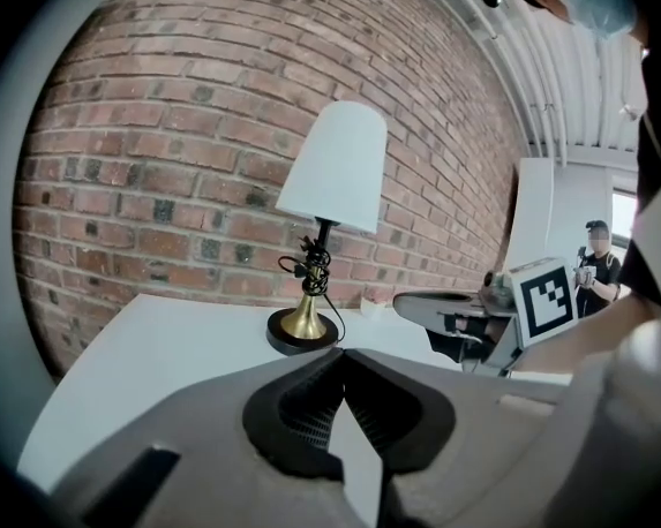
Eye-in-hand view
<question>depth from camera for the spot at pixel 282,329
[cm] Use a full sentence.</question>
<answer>The camera sees the spot at pixel 282,329 at a depth of 27.8 cm.</answer>
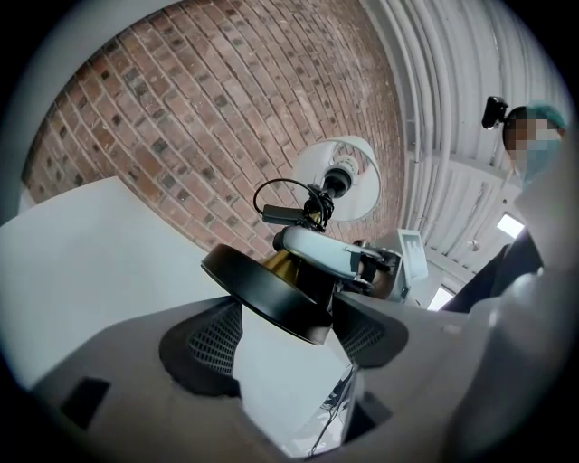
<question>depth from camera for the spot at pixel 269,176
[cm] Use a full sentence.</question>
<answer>The camera sees the spot at pixel 269,176 at a depth of 51.8 cm.</answer>
